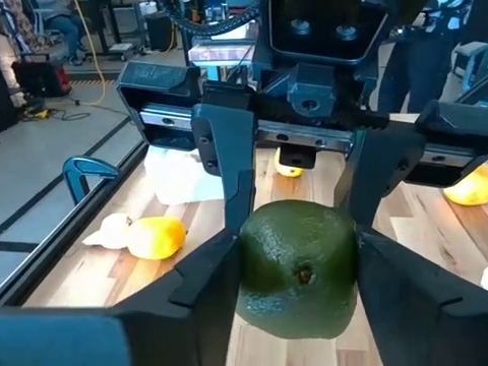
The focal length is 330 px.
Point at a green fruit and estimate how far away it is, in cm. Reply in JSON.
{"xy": [298, 296], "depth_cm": 9.8}
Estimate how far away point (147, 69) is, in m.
0.15
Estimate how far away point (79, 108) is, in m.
3.49
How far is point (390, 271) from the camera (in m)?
0.08
